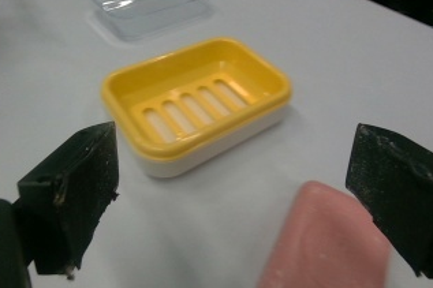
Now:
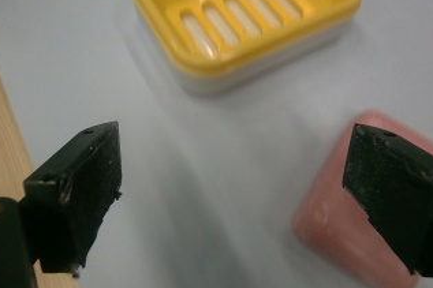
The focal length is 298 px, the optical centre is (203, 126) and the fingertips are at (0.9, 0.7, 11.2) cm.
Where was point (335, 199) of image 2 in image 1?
[289, 265]
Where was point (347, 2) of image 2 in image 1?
[282, 92]
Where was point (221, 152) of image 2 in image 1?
[185, 230]
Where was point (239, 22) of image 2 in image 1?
[195, 114]
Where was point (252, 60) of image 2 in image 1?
[206, 144]
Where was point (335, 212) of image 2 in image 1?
[290, 277]
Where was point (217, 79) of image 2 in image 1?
[177, 162]
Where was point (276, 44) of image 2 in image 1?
[228, 127]
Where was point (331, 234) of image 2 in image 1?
out of view
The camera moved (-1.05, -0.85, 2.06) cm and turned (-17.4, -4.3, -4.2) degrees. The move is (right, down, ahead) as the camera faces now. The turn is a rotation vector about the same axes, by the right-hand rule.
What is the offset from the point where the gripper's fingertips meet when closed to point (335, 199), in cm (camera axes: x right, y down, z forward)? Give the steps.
In image 1: (289, 265)
Lens distortion: small
Corrected for the turn = (289, 265) rotated by (17.4, 4.3, 4.2) degrees = (298, 174)
Disparity in x = 298 - 335 = -37 px
Pixels from centre = 298 - 203 = 95 px
Depth = (focal length * move right - pixels from centre * move ahead) / disparity = (298 * (-1.05) - 95 * 2.06) / (-37) = (-312.9 - 195.7) / (-37) = -508.6 / (-37) = 13.7 cm
Right of the camera = (x - centre x) * depth / focal length = (335 - 203) * 13.7 / 298 = 6.1 cm
Down from the camera = (y - centre y) * depth / focal length = (199 - 126) * 13.7 / 298 = 3.4 cm
From the fingertips = (right, down, depth) - fingertips = (6.1, 3.4, 13.7) - (0.9, 0.7, 11.2) = (5.2, 2.7, 2.5) cm
Would closing now pinch that exact spot? no
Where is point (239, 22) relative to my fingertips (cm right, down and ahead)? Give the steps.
In image 1: (195, 114)
Lens distortion: small
Corrected for the turn = (195, 114) rotated by (17.4, 4.3, 4.2) degrees = (222, 19)
Disparity in x = 222 - 239 = -17 px
Pixels from centre = 222 - 203 = 19 px
Depth = (focal length * move right - pixels from centre * move ahead) / disparity = (298 * (-1.05) - 19 * 2.06) / (-17) = (-312.9 - 39.14) / (-17) = -352.04 / (-17) = 20.7 cm
Right of the camera = (x - centre x) * depth / focal length = (239 - 203) * 20.7 / 298 = 2.5 cm
Down from the camera = (y - centre y) * depth / focal length = (22 - 126) * 20.7 / 298 = -7.2 cm
From the fingertips = (right, down, depth) - fingertips = (2.5, -7.2, 20.7) - (0.9, 0.7, 11.2) = (1.6, -7.9, 9.5) cm
Would closing now pinch that exact spot? no
